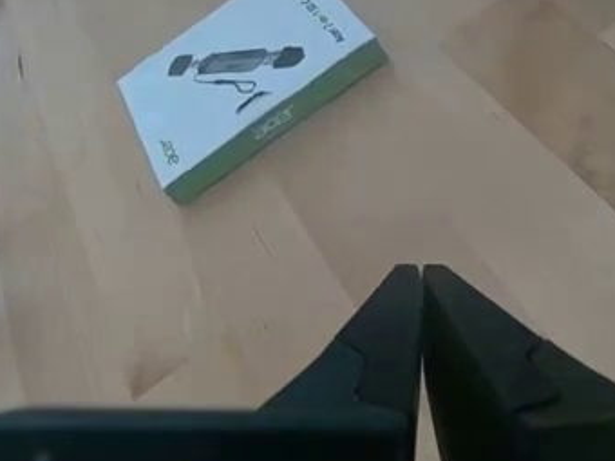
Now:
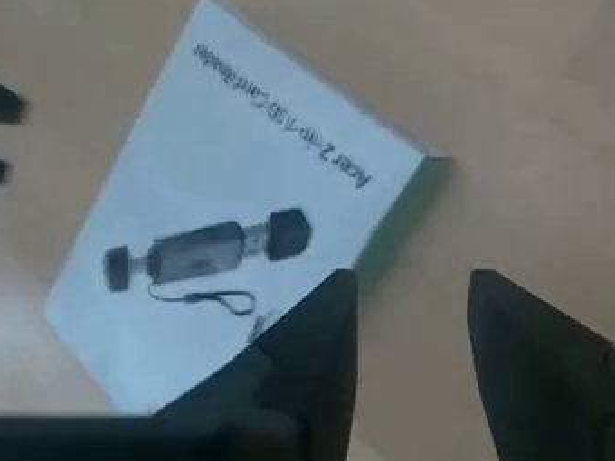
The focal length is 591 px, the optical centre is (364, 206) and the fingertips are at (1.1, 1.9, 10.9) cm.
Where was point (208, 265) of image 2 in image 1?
[236, 67]
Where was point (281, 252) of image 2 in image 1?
[281, 64]
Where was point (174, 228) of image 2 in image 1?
[227, 49]
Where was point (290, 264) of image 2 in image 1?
[284, 71]
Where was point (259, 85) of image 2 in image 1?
out of view
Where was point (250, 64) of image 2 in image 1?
out of view
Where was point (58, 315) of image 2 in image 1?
[127, 84]
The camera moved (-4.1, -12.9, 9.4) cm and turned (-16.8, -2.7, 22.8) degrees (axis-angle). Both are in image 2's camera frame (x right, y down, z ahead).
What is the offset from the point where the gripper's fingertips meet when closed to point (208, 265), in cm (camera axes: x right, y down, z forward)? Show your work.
Same point in image 1: (236, 67)
Lens distortion: small
With the camera's turn undone = (236, 67) rotated by (16.8, 2.7, -22.8) degrees = (168, -63)
Disparity in y = -63 - 265 = -328 px
Pixels from centre = -63 - 206 = -269 px
Depth = (focal length * move down - pixels from centre * move ahead) / disparity = (591 * (-12.9) - (-269) * 9.4) / (-328) = (-7623.9 - (-2528.6)) / (-328) = -5095.3 / (-328) = 15.5 cm
Right of the camera = (x - centre x) * depth / focal length = (208 - 364) * 15.5 / 591 = -4.1 cm
Down from the camera = (y - centre y) * depth / focal length = (265 - 206) * 15.5 / 591 = 1.5 cm
Offset = (right, down, depth) - fingertips = (-4.1, 1.5, 15.5) - (1.1, 1.9, 10.9) = (-5.2, -0.4, 4.6) cm
Would the fingertips close on that exact spot? no
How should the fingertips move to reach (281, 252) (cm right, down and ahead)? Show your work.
Same point in image 1: (281, 64)
Lens distortion: small
With the camera's turn undone = (281, 64) rotated by (16.8, 2.7, -22.8) degrees = (211, -87)
Disparity in y = -87 - 252 = -339 px
Pixels from centre = -87 - 206 = -293 px
Depth = (focal length * move down - pixels from centre * move ahead) / disparity = (591 * (-12.9) - (-293) * 9.4) / (-339) = (-7623.9 - (-2754.2)) / (-339) = -4869.7 / (-339) = 14.4 cm
Right of the camera = (x - centre x) * depth / focal length = (281 - 364) * 14.4 / 591 = -2.0 cm
Down from the camera = (y - centre y) * depth / focal length = (252 - 206) * 14.4 / 591 = 1.1 cm
Offset = (right, down, depth) - fingertips = (-2.0, 1.1, 14.4) - (1.1, 1.9, 10.9) = (-3.1, -0.8, 3.5) cm
Would the fingertips close on that exact spot? no
